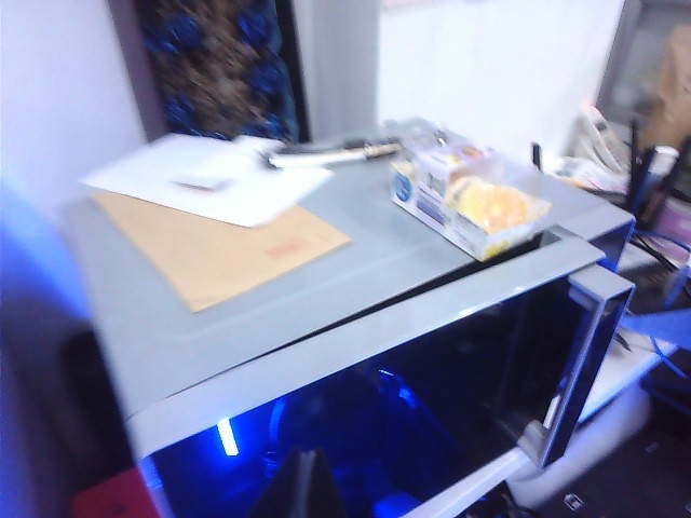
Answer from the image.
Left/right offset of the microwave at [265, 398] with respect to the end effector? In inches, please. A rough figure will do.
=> Approximately 2 inches to the left.
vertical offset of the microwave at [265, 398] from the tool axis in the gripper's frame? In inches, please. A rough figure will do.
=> The gripper should go 5 inches down.
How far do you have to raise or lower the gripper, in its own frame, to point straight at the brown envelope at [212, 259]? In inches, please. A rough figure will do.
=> It's 4 inches down in the gripper's frame.
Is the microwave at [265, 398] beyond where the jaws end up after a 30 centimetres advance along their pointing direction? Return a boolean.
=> false
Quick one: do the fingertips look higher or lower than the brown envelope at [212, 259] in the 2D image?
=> The fingertips are lower in the 2D image.
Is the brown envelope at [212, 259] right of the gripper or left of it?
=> Left, judging by the image.
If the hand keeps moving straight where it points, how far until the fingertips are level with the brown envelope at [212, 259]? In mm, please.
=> 280 millimetres more.
